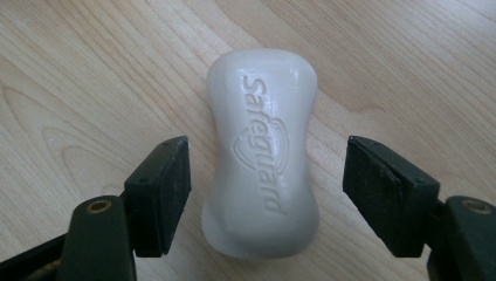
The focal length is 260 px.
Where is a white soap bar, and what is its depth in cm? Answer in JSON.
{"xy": [263, 158], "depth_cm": 10.2}
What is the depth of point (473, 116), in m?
0.137
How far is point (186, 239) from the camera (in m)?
0.127
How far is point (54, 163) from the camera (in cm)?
13.0
